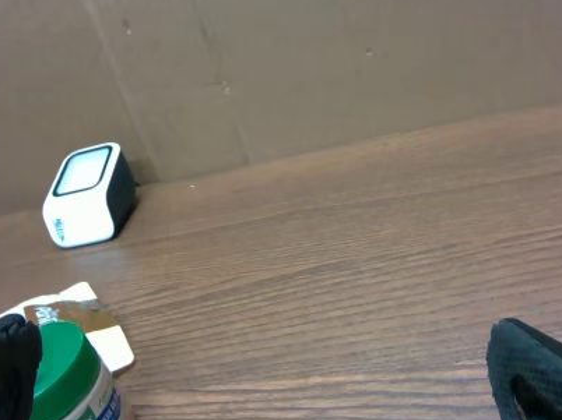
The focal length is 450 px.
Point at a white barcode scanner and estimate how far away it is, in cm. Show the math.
Position in the image: (88, 203)
Opposite edges: (43, 207), (134, 184)
Apparent size = sqrt((134 - 43)^2 + (207 - 184)^2) = 94 px
Actual size ≈ 11.8 cm
Depth = focal length * actual size / apparent size = 450 * 11.8 / 94 = 56.5 cm
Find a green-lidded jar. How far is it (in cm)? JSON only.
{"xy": [76, 396], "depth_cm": 25.3}
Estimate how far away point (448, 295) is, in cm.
33.5
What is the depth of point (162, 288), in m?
0.445
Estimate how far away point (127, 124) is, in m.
0.666
